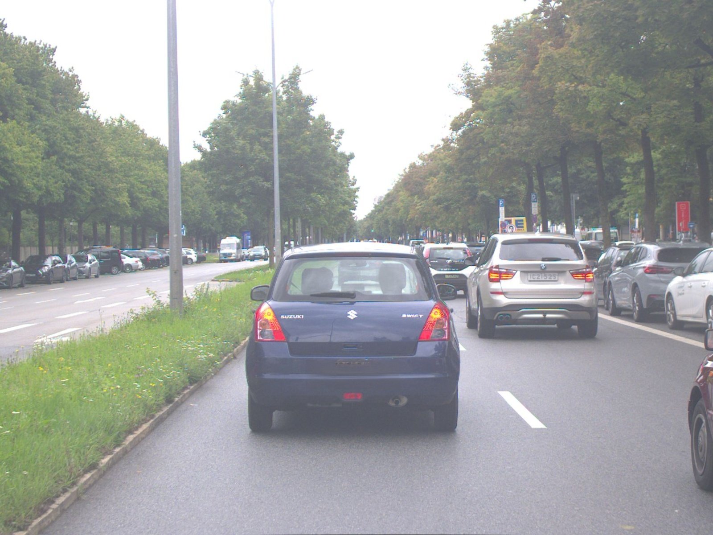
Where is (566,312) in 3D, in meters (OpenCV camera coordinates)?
(3.12, 0.67, 22.64)

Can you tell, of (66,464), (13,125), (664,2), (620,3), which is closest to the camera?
(66,464)

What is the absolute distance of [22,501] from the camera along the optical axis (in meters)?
7.76

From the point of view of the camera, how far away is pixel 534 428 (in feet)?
41.0

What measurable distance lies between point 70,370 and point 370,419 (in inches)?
142

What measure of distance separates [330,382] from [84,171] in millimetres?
69008

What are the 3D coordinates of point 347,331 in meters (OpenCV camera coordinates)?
(-0.06, 0.46, 11.12)

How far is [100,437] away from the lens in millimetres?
9971

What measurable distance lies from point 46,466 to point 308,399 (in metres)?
2.86

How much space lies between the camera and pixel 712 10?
86.6 ft

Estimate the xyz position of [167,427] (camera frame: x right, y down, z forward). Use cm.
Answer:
(-150, 126, 1215)

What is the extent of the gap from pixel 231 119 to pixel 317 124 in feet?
13.3

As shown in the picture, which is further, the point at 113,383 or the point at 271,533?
the point at 113,383

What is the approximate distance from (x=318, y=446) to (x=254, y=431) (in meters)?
0.49

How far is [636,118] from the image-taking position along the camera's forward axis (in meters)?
44.7

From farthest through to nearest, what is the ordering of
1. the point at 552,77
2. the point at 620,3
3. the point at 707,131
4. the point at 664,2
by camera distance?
the point at 552,77 → the point at 707,131 → the point at 620,3 → the point at 664,2

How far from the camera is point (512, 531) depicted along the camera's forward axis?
816cm

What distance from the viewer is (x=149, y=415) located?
11.7 m

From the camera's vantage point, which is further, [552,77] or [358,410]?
[552,77]

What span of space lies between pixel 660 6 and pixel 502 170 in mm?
49194

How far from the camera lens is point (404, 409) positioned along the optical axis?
11.1 metres

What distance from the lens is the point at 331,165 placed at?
238ft

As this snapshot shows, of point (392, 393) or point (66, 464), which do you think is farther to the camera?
point (392, 393)
